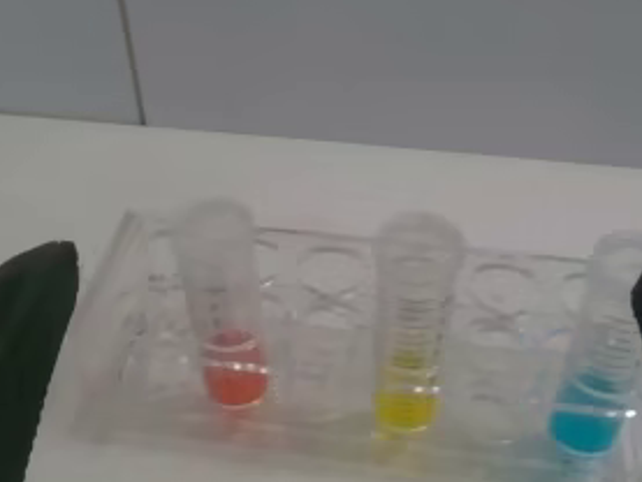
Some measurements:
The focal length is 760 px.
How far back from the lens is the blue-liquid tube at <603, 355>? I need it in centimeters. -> 27.9
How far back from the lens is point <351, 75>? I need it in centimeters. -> 48.6
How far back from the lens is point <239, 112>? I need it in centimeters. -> 51.6
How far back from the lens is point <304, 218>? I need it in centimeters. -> 46.2
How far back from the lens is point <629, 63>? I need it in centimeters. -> 45.7
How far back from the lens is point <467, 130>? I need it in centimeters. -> 49.9
